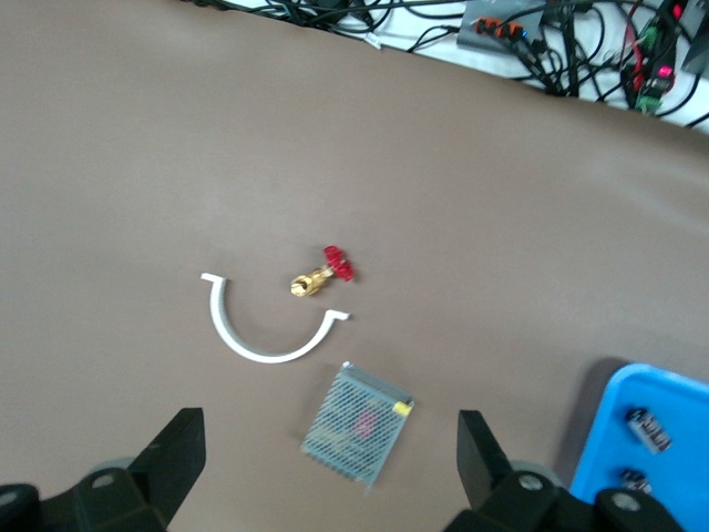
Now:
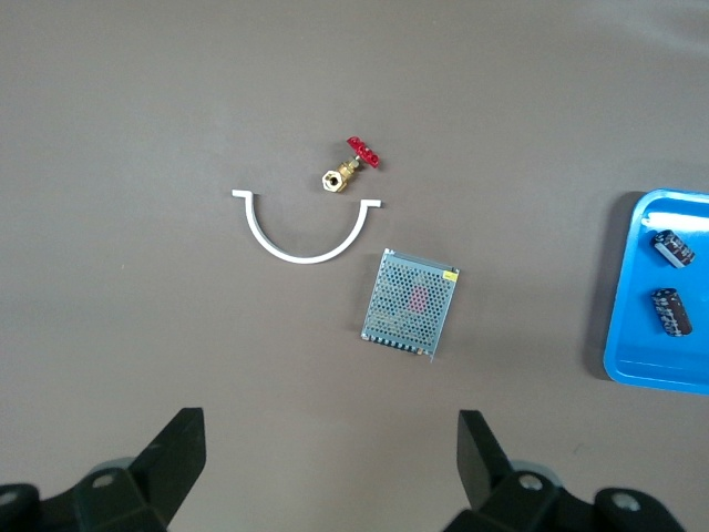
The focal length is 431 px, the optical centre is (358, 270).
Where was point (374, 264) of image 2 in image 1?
[331, 375]
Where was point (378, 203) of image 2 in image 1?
[345, 316]
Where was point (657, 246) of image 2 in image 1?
[632, 423]
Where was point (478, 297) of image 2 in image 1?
[431, 433]
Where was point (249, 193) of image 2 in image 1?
[220, 278]
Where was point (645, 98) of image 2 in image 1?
[638, 264]
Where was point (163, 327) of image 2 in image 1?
[106, 391]
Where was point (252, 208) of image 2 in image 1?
[220, 294]
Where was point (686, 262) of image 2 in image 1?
[662, 447]
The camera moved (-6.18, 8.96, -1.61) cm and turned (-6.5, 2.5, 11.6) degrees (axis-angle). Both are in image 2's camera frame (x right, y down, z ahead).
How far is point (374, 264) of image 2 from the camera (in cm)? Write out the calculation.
In image 1: (331, 375)
Lens distortion: small
Corrected for the turn = (331, 375) rotated by (6.5, -2.5, -11.6) degrees = (329, 330)
Parallax in y = 330 - 264 = 66 px
Pixels from centre = 330 - 270 = 60 px
Depth = (focal length * move down - pixels from centre * move ahead) / parallax = (431 * 8.96 - 60 * (-1.61)) / 66 = (3861.76 - (-96.6)) / 66 = 3958.36 / 66 = 60.0 cm
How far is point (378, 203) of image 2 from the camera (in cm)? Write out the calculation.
In image 1: (345, 316)
Lens distortion: small
Corrected for the turn = (345, 316) rotated by (6.5, -2.5, -11.6) degrees = (331, 271)
Parallax in y = 271 - 203 = 68 px
Pixels from centre = 271 - 270 = 1 px
Depth = (focal length * move down - pixels from centre * move ahead) / parallax = (431 * 8.96 - 1 * (-1.61)) / 68 = (3861.76 - (-1.61)) / 68 = 3863.37 / 68 = 56.8 cm
